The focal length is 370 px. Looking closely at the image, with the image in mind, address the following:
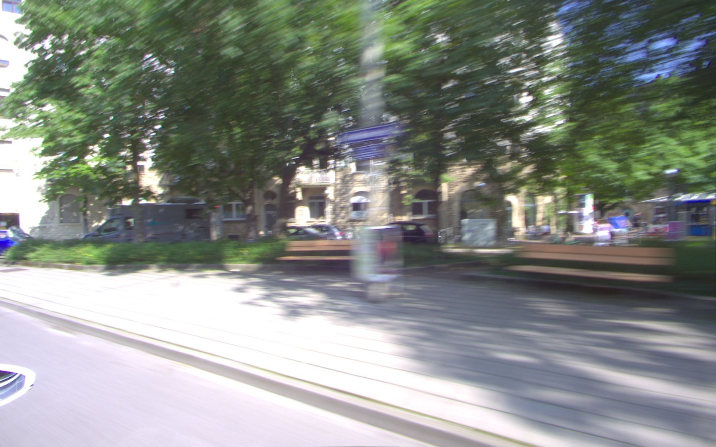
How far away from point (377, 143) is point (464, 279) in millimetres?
3535

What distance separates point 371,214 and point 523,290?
3.28m

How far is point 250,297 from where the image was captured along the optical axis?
698 cm

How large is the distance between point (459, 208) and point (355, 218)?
792cm

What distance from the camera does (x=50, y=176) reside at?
22261 mm

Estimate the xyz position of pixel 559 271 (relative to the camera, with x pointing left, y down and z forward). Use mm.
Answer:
(-3808, 753, 6936)

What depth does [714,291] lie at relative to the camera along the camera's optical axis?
17.7ft

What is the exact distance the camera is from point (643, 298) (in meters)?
5.68

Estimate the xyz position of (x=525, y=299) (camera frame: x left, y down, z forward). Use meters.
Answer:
(-2.83, 1.12, 6.19)

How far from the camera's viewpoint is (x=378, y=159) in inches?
240

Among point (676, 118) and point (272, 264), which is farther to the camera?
point (272, 264)

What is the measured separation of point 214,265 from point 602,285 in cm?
957

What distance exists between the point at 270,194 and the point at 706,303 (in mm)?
27398

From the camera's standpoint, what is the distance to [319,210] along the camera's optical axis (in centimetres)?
3001

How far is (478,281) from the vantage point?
24.8 ft

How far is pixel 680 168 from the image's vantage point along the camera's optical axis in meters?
19.0

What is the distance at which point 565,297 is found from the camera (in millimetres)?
6194

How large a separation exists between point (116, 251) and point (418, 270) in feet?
31.2

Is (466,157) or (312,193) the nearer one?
(466,157)

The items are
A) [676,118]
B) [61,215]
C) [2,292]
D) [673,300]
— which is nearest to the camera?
[673,300]

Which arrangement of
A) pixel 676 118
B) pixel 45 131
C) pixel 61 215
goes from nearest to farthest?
pixel 676 118 → pixel 45 131 → pixel 61 215

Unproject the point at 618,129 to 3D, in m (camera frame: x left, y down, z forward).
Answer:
(-5.62, -2.10, 7.91)

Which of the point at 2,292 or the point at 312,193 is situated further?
the point at 312,193
